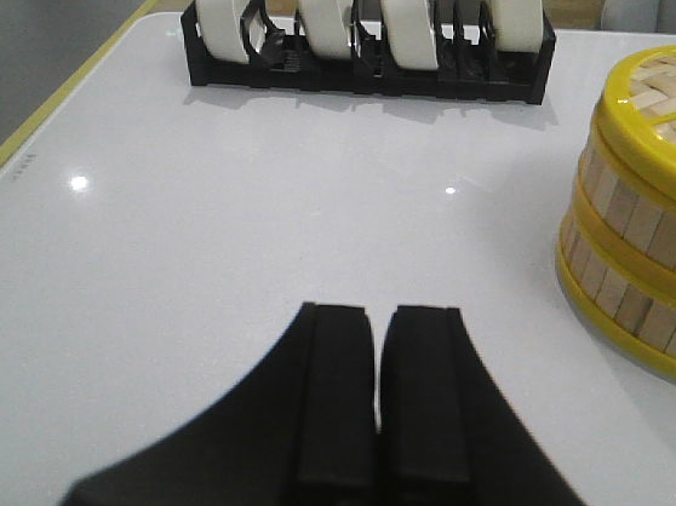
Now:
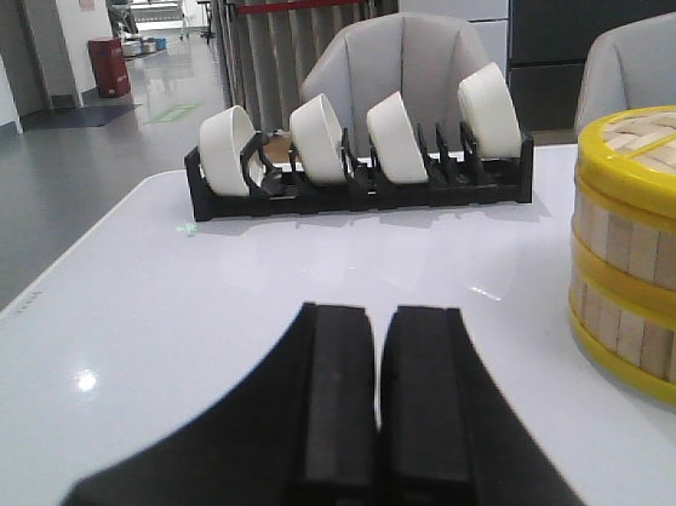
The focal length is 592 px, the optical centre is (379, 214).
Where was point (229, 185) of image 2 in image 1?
[228, 50]
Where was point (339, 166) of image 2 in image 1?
[346, 43]
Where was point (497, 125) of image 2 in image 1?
[520, 18]
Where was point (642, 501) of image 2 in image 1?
[590, 449]
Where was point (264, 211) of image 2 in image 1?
[264, 82]
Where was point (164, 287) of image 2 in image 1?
[160, 165]
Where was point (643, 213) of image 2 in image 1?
[652, 189]
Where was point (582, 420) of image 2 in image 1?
[550, 362]
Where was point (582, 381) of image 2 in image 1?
[557, 321]
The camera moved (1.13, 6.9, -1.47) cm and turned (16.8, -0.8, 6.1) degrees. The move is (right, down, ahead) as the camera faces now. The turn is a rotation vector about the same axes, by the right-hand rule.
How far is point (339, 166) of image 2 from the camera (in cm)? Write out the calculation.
Same point in image 1: (346, 43)
Lens distortion: small
Corrected for the turn = (346, 43) rotated by (-16.8, 0.8, -6.1) degrees = (347, 225)
Shift in y = 225 - 166 = 59 px
Pixels from centre = 225 - 214 = 11 px
Depth = (focal length * move down - pixels from centre * move ahead) / shift = (592 * 6.9 - 11 * (-1.47)) / 59 = (4084.8 - (-16.17)) / 59 = 4100.97 / 59 = 69.5 cm
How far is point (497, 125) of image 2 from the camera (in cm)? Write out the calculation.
Same point in image 1: (520, 18)
Lens distortion: small
Corrected for the turn = (520, 18) rotated by (-16.8, 0.8, -6.1) degrees = (509, 184)
Shift in y = 184 - 125 = 59 px
Pixels from centre = 184 - 214 = -30 px
Depth = (focal length * move down - pixels from centre * move ahead) / shift = (592 * 6.9 - (-30) * (-1.47)) / 59 = (4084.8 - 44.1) / 59 = 4040.7 / 59 = 68.5 cm
